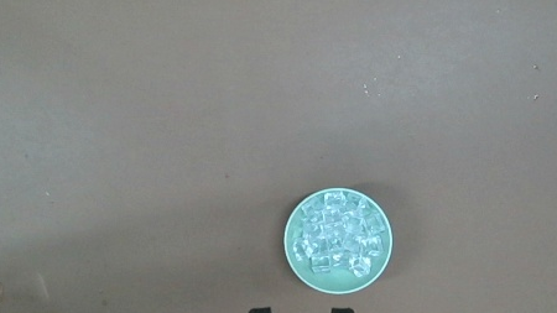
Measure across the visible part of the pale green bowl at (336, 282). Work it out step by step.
Real size ≈ 13.5 cm
Edge pixels: (284, 241), (391, 241)
Size in the image = 391 - 284 = 107 px
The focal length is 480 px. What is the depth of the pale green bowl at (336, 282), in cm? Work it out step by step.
Distance = focal length · real size / size in the image = 480 · 13.5 / 107 = 60.6 cm
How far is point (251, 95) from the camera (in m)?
0.633
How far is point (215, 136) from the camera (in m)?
0.639
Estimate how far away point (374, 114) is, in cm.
63.1
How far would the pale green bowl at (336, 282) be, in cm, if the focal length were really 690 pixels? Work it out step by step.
Distance = focal length · real size / size in the image = 690 · 13.5 / 107 = 87.1 cm
